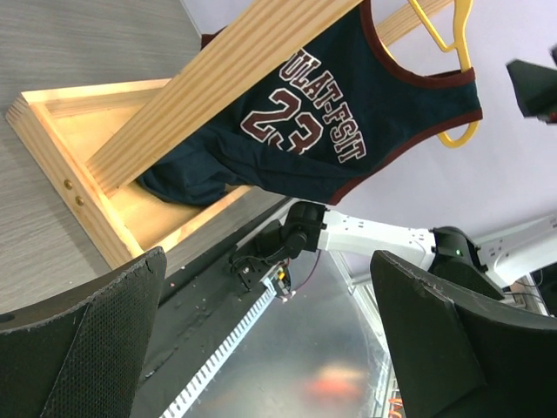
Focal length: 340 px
Input: From the camera, how far is the spot at pixel column 296, row 165? Round it.
Output: The camera is 0.53 meters from the spot at pixel column 296, row 165.
Input: Need depth of the spot at pixel column 47, row 367 from the camera. Round it.
Output: The depth is 0.07 meters.
Input: What's farther from the viewpoint: the spot at pixel column 278, row 176 or the spot at pixel column 262, row 37?
Output: Probably the spot at pixel column 278, row 176.
Input: How far away from the viewer does the spot at pixel column 414, row 278 sit? Round it.
Output: 0.11 meters or so.
Input: the camera and the spot at pixel column 30, row 74 less than 0.7 meters apart? Yes or no?
Output: yes
Input: How far is the spot at pixel column 35, row 294 from where the picture was taken? Round it.
Output: That's 0.35 meters.
Input: What's the spatial distance between the spot at pixel column 296, row 165 and the spot at pixel column 278, row 176? Round it.
Output: My estimate is 0.04 meters.
